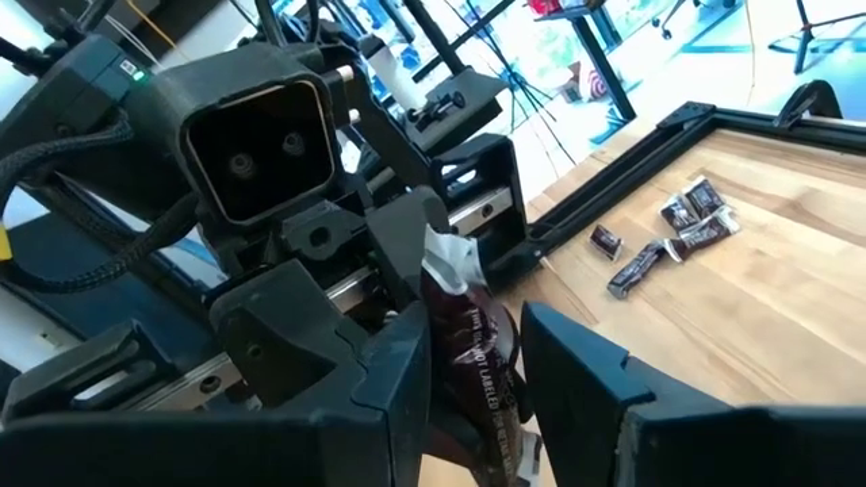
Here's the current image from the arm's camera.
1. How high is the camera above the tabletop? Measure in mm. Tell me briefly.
The camera is at 362mm.
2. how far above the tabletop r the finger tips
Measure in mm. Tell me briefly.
The drop is 303mm.
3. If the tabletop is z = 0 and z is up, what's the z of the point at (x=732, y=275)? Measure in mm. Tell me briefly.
Its height is 0mm.
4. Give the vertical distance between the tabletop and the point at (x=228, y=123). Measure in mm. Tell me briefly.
It's 379mm up.
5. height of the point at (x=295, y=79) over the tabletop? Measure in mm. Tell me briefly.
Its height is 376mm.
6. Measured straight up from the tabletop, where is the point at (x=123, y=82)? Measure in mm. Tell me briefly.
Its height is 421mm.
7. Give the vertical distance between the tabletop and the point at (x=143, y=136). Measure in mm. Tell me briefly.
Its height is 401mm.
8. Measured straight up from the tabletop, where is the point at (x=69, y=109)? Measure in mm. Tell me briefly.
Its height is 422mm.
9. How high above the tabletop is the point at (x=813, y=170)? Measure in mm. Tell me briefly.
It's 0mm up.
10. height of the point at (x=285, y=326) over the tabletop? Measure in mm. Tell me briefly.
It's 327mm up.
